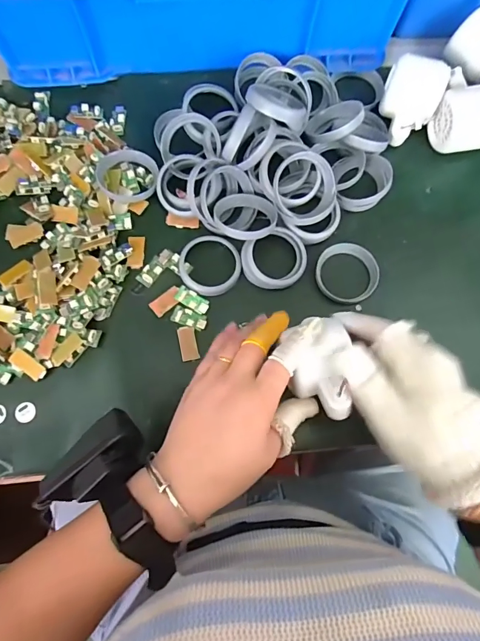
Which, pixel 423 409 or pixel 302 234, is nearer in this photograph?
pixel 423 409

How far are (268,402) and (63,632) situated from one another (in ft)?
0.65

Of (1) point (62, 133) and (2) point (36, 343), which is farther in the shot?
(1) point (62, 133)

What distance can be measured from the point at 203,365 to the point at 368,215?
0.763 feet

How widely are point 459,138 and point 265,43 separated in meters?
0.23

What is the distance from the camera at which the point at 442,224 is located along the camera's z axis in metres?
0.40

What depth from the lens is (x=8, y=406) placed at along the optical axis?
0.35 meters

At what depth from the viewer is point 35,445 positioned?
0.34 m

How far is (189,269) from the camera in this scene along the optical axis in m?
0.38

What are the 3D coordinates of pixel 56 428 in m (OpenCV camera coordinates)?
(-0.159, 0.094, 0.347)

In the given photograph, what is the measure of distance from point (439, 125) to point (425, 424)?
12.60 inches

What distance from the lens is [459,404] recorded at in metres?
0.27

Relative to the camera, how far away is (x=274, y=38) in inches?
16.61

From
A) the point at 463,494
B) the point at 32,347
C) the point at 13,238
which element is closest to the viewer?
the point at 463,494

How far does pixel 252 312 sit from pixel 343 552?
21.5cm

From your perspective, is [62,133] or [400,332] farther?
[62,133]

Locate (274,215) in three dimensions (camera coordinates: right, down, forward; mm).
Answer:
(33, -100, 379)

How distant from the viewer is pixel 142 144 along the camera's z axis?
1.380ft

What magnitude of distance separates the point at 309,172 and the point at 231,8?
0.18 metres

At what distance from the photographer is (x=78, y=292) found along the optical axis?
1.204ft

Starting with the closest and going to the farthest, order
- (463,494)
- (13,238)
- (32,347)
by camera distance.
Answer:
(463,494) → (32,347) → (13,238)

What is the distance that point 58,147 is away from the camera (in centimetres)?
42.1

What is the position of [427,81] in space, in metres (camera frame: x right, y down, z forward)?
(0.187, -0.238, 0.400)
